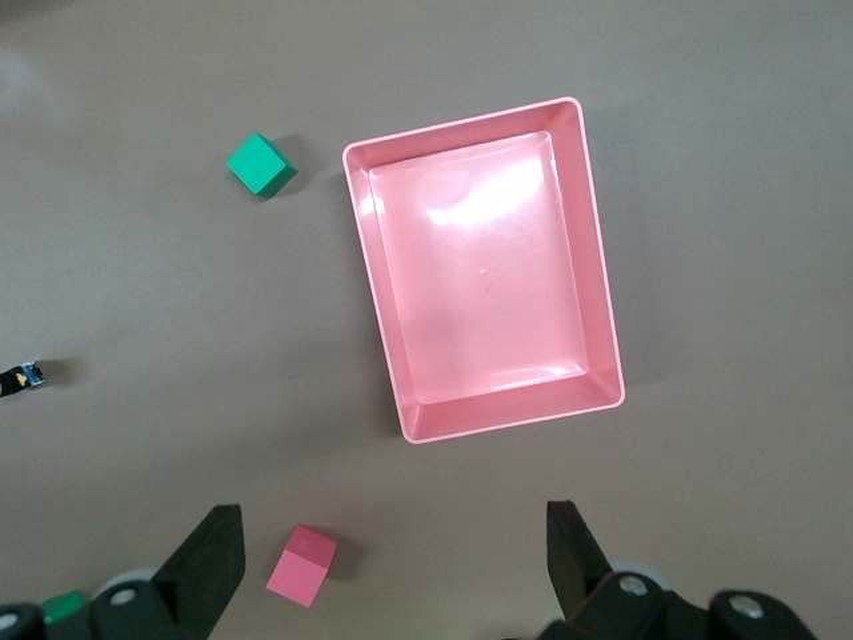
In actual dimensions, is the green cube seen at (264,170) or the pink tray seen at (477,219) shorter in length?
The green cube.
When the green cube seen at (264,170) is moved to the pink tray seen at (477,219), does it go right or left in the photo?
Right.
